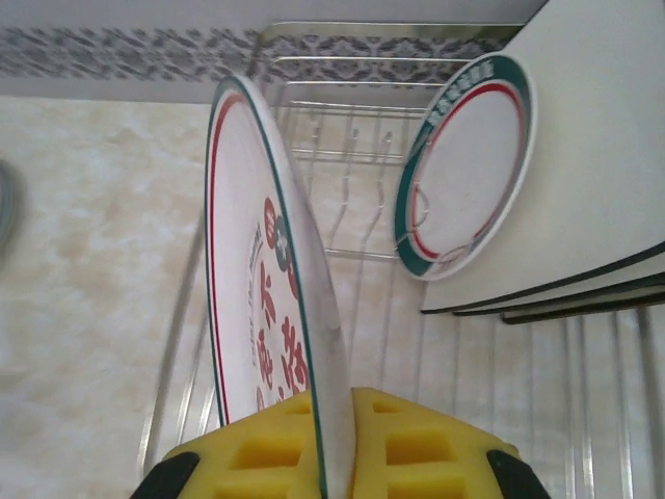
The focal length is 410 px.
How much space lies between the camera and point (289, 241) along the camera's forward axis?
0.210ft

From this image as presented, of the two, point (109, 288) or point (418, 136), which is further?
point (109, 288)

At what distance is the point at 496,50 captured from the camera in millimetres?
368

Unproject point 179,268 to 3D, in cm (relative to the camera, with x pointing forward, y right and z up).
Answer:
(42.8, -16.1, -1.6)

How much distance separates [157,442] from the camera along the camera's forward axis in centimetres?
37.1

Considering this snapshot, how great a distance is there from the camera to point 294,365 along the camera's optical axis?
0.441 ft

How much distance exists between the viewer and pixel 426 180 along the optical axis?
1.206 ft

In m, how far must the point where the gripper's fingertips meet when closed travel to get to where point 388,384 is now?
0.287

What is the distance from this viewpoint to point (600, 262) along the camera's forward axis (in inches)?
7.93

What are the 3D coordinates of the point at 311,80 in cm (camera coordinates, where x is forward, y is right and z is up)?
(43.9, -2.3, 18.7)

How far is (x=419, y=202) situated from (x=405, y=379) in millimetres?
160

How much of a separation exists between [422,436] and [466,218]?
255 mm

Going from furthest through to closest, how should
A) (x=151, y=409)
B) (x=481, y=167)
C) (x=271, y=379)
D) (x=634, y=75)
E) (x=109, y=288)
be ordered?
(x=109, y=288)
(x=151, y=409)
(x=481, y=167)
(x=634, y=75)
(x=271, y=379)

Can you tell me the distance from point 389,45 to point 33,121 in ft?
1.523

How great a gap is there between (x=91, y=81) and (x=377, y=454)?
575 mm

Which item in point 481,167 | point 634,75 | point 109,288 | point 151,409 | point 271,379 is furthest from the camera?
point 109,288

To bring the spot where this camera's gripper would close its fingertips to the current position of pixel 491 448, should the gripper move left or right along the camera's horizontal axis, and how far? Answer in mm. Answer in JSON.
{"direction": "right", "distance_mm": 25}

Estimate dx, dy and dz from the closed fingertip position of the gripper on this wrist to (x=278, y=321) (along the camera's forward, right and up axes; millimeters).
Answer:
(51, -20, 11)

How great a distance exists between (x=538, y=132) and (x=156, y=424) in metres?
0.397

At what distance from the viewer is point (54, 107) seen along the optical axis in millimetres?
529

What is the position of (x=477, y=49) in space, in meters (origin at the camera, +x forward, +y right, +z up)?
(0.371, 0.133, 0.187)

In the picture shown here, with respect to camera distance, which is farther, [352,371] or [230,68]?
[230,68]

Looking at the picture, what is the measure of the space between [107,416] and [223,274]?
11.18 inches

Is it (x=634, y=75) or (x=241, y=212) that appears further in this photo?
(x=634, y=75)

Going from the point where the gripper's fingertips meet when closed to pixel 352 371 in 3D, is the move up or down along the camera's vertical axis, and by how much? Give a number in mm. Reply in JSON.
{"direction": "down", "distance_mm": 71}

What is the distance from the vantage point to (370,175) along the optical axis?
0.438 meters

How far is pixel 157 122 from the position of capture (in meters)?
0.499
